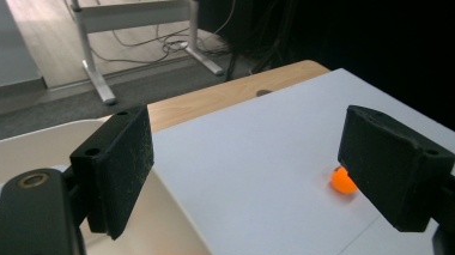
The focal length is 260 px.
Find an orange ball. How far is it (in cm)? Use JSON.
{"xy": [341, 182], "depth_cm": 35.9}
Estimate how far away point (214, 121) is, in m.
0.461
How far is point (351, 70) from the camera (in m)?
1.449
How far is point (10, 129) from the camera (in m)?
1.275
